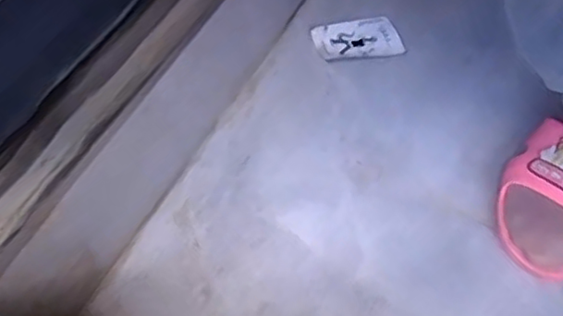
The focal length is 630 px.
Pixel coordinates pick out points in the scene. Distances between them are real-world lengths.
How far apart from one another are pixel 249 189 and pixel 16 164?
0.664 feet

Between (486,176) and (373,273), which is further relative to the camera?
(486,176)

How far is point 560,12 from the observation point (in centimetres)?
26.0

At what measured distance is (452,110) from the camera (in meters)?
0.598

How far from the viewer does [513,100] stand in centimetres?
61.3

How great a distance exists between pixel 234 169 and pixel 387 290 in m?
0.169

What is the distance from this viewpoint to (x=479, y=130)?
0.587 meters

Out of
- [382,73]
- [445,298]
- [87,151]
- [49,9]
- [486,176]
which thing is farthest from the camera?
[382,73]

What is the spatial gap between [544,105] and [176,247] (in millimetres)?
366

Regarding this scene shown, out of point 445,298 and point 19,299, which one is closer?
point 19,299

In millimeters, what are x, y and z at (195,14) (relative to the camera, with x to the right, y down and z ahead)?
(-65, -109, 477)

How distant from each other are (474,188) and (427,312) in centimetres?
13.0

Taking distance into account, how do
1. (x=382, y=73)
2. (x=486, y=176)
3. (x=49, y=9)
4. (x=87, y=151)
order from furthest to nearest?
(x=382, y=73)
(x=486, y=176)
(x=87, y=151)
(x=49, y=9)

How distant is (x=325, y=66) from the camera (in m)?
0.620

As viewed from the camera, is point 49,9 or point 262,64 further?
point 262,64

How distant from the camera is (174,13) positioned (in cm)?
47.9

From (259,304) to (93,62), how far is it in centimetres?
21.8

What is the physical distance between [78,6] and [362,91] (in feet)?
0.970

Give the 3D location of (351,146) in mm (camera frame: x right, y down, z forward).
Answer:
(64, -10, 569)

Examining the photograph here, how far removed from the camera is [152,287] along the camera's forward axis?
0.492 m

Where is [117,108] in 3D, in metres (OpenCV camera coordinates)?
(-0.111, -0.034, 0.427)

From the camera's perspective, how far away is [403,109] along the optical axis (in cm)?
59.5

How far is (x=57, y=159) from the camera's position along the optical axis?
40.0 centimetres
